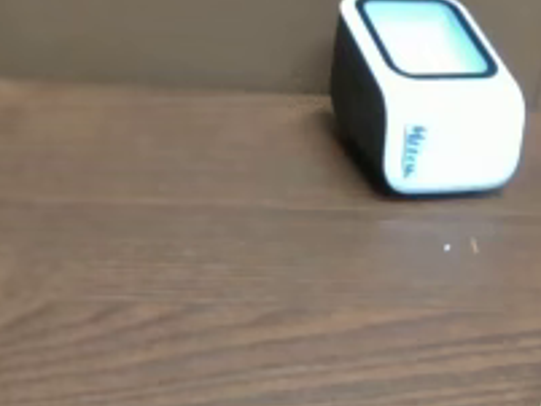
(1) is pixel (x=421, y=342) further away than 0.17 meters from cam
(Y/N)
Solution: Y.
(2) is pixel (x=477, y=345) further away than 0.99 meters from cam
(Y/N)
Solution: N.
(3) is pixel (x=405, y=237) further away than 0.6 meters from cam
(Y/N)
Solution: N.
